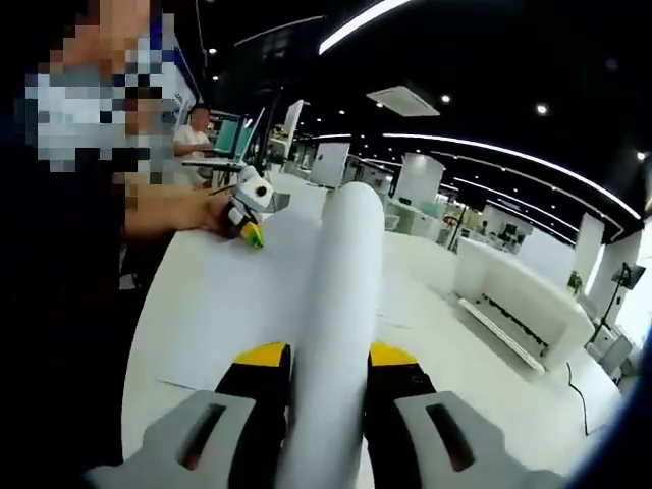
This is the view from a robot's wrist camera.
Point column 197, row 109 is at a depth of 1.48 metres.
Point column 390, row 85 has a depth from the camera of 2.40 metres.
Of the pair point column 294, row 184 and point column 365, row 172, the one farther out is point column 365, row 172.
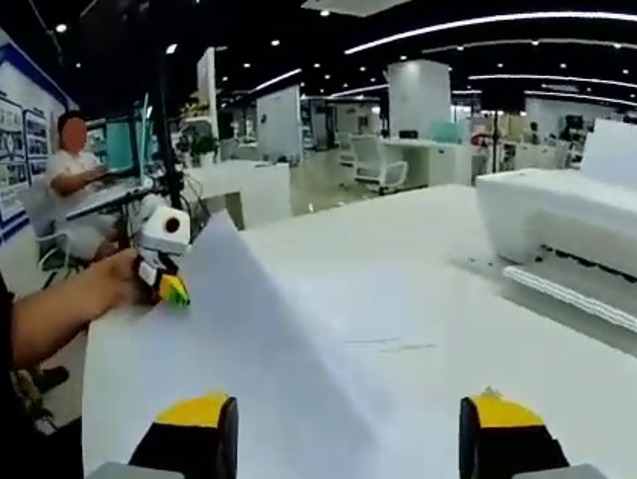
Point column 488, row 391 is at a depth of 0.24 metres.
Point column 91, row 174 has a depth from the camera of 1.52 metres.
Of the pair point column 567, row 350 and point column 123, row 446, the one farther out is point column 567, row 350.
